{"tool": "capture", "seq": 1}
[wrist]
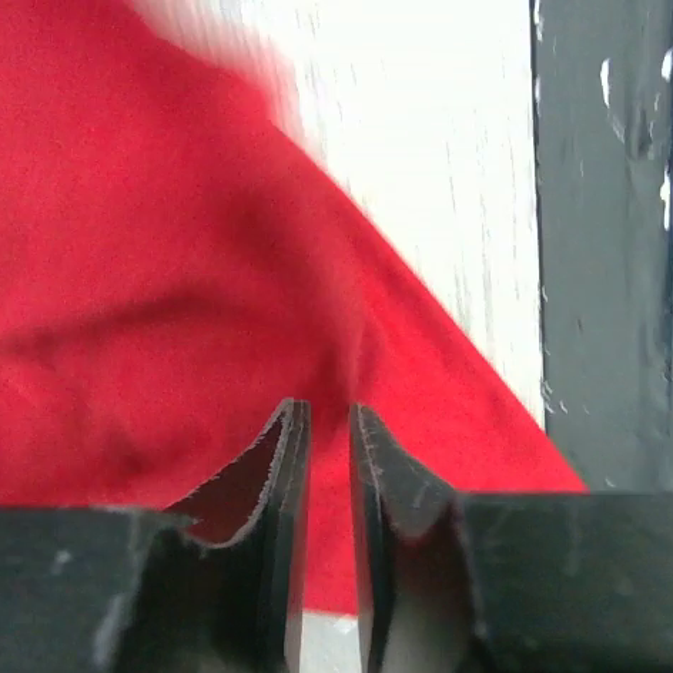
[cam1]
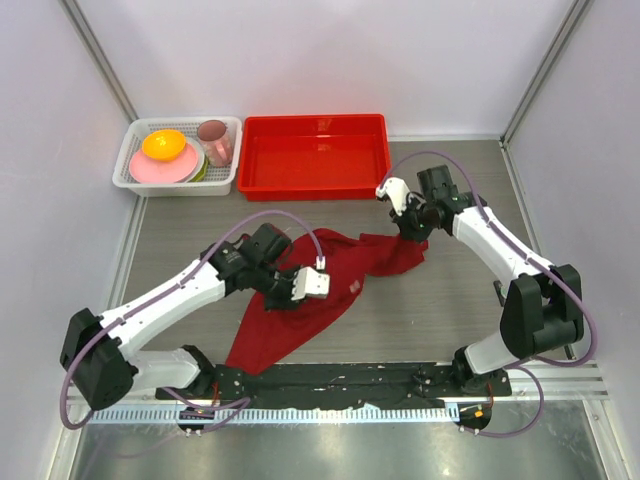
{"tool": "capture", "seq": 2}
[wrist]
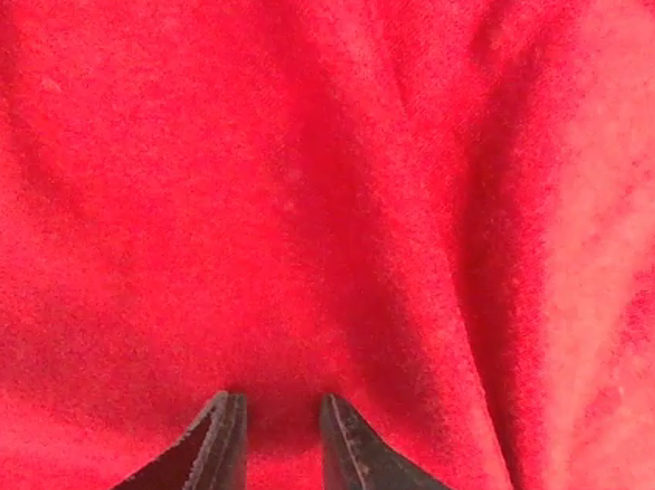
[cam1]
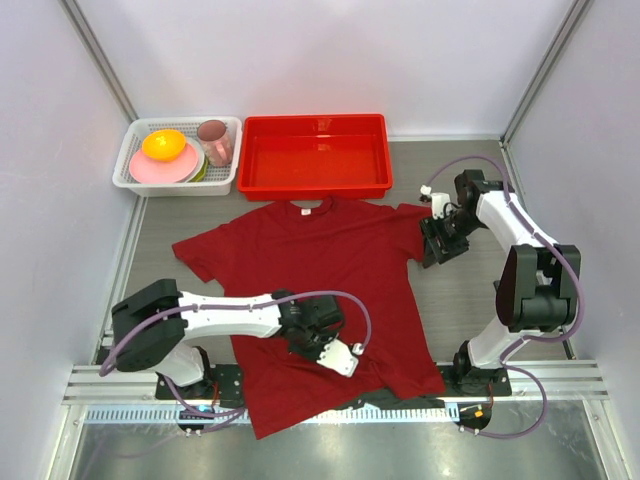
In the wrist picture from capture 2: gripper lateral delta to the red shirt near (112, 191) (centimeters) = 3 to the left
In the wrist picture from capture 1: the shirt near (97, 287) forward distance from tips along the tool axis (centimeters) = 8
